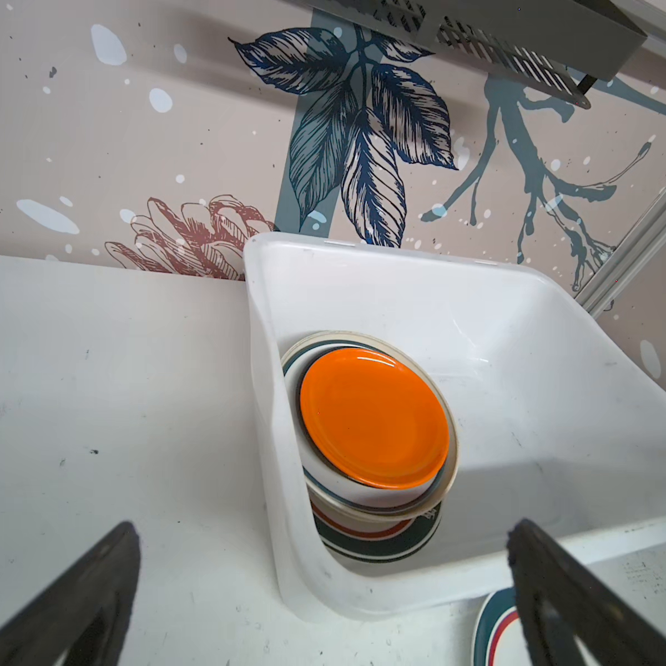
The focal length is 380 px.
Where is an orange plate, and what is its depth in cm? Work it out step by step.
Location: (374, 419)
Endpoints: (311, 364), (437, 473)
Apparent size = √((437 - 311)² + (473 - 364)²) = 167 px
Actual size ≈ 15.0 cm
Depth = focal length · actual size / apparent size = 380 · 15.0 / 167 = 34.1 cm
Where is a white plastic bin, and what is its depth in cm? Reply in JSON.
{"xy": [585, 454], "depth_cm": 44.6}
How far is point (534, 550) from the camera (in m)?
0.084
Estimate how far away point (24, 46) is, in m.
0.365
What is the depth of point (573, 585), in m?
0.072
